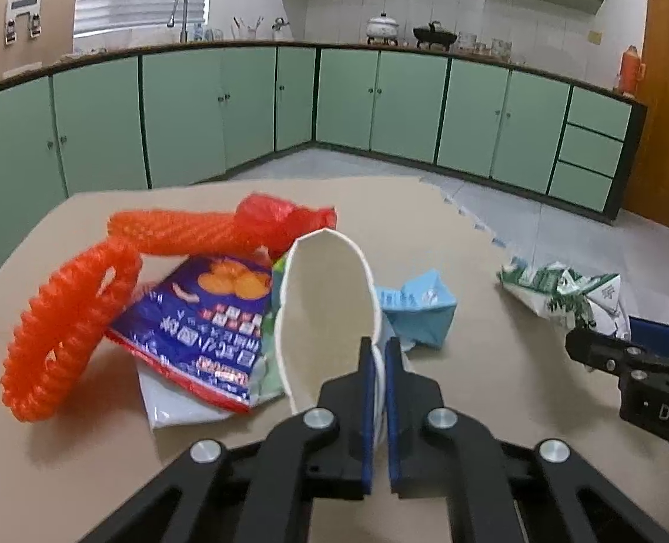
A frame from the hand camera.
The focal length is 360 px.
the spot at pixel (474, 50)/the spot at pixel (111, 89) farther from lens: the spot at pixel (474, 50)
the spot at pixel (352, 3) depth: 8 feet
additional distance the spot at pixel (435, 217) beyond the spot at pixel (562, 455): 1 foot
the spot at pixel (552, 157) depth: 6 feet
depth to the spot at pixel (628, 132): 5 feet
